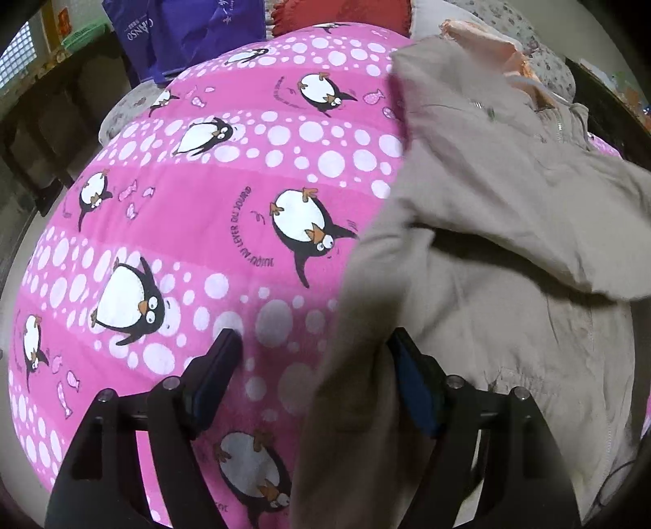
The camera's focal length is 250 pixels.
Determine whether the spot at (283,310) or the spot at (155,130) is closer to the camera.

spot at (283,310)

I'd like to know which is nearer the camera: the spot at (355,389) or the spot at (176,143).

spot at (355,389)

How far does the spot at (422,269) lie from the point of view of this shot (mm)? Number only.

116

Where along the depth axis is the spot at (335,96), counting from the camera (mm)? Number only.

181

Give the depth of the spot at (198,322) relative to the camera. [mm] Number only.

113

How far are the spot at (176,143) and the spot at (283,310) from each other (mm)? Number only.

161

